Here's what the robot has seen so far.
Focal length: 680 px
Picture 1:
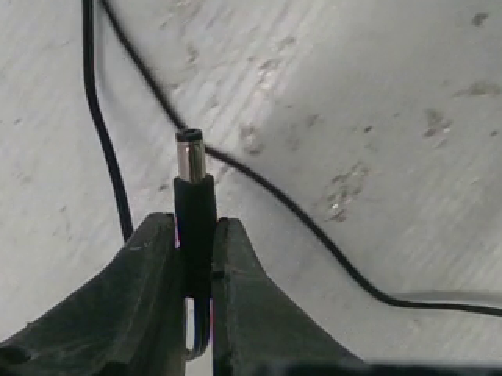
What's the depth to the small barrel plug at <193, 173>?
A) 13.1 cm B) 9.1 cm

A)

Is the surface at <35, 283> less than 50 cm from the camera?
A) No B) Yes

B)

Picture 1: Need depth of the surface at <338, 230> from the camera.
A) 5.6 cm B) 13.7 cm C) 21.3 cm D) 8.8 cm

C)

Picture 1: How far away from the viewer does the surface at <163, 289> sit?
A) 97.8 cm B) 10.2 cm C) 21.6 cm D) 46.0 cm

B)

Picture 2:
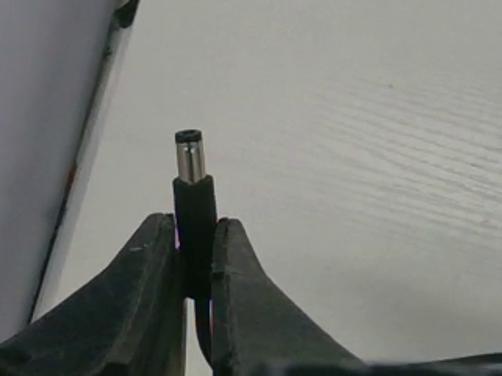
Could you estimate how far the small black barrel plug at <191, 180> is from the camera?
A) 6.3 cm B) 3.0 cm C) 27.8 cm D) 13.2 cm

D)

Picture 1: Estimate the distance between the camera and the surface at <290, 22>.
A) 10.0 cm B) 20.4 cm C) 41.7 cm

B)

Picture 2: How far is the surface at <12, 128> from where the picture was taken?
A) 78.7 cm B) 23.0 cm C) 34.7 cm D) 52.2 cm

C)

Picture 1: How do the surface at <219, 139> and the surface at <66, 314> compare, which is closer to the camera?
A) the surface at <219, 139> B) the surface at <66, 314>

B)

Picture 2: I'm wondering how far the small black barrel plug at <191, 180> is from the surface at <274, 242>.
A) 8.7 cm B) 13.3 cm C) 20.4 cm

C)

